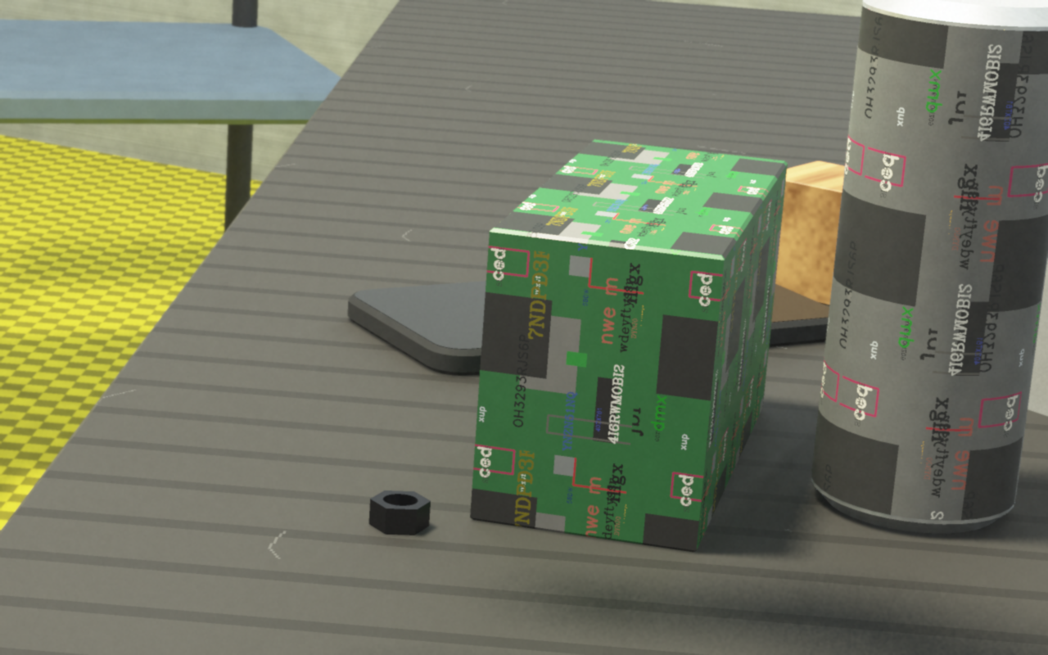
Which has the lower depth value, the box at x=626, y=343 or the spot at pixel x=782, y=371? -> the box at x=626, y=343
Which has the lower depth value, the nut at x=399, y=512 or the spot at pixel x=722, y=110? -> the nut at x=399, y=512
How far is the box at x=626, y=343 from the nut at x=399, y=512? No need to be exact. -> around 68 mm
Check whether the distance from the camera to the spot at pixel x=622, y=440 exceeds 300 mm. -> yes
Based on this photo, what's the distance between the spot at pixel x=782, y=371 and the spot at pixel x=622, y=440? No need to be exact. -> around 172 mm
